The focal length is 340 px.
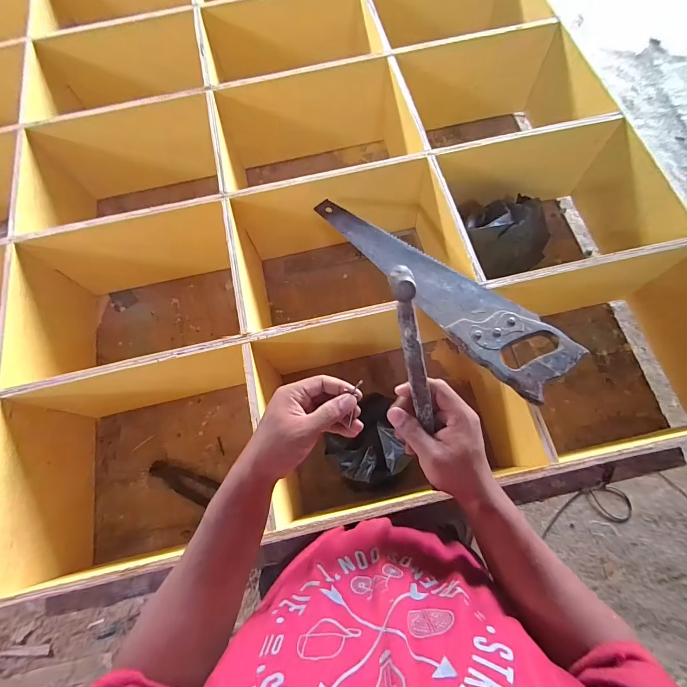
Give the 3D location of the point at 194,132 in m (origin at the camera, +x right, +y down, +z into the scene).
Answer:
(-0.440, -0.625, 1.086)

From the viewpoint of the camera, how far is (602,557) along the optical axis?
4.198 ft

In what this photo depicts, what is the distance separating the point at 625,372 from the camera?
700mm

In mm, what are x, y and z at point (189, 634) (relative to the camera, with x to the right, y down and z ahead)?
(-151, 288, 332)

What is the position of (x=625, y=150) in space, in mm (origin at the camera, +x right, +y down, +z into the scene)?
(567, -384, 687)

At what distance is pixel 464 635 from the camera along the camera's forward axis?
0.245m

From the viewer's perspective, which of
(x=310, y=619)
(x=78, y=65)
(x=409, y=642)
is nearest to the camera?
(x=409, y=642)

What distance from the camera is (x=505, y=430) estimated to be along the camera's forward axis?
58.0 cm

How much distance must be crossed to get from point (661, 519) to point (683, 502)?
0.121 m

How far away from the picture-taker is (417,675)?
0.217m

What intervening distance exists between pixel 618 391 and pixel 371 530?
624mm

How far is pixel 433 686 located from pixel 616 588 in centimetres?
161.5

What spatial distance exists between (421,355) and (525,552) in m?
0.235

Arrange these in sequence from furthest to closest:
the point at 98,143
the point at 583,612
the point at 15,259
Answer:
1. the point at 98,143
2. the point at 15,259
3. the point at 583,612

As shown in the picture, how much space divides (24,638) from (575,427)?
2078 mm

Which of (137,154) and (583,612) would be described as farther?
(137,154)

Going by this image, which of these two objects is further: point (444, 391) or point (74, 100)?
point (74, 100)

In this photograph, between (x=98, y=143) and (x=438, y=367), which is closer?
(x=438, y=367)

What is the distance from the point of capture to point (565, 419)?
0.665 metres

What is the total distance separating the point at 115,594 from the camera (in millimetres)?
625

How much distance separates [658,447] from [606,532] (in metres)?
1.218

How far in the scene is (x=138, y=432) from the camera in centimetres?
73.2

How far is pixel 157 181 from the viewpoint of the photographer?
1.077 meters
